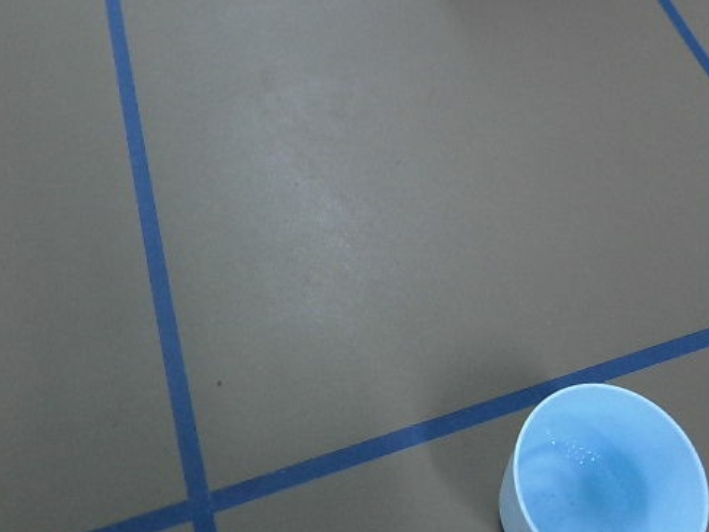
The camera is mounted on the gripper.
Give the 3D distance separating point (490, 0) and point (517, 234). ~7.9 inches
Give the 3D distance separating point (577, 457) and point (160, 321). ~9.1 inches
Give the 3D distance separating point (121, 372) and point (167, 506). ~2.9 inches
Quick one: point (160, 321) or point (490, 0), which is farther out from the camera? Point (490, 0) is farther.
Find the depth of point (517, 234). Approximately 15.9 inches.
How far away does point (167, 506) sit from the point where this was shot? Roughly 13.1 inches from the viewpoint.
